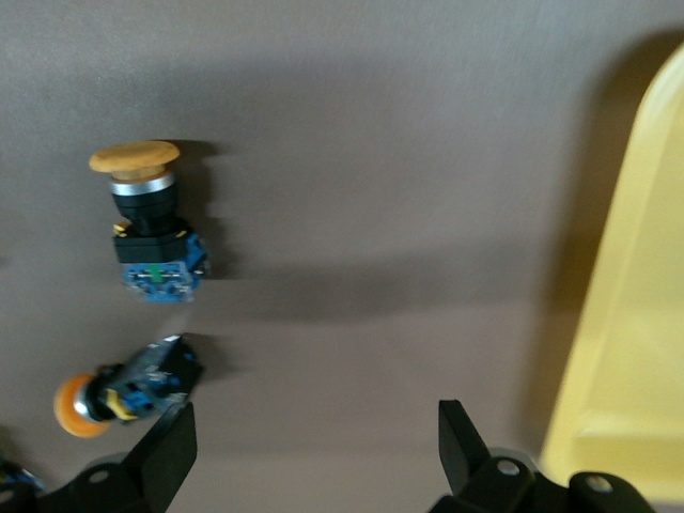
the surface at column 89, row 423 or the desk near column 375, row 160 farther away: the surface at column 89, row 423
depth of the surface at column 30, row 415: 11.6 inches
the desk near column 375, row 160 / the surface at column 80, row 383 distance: 8.9 inches
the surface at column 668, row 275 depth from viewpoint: 8.7 inches
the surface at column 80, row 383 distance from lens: 10.0 inches
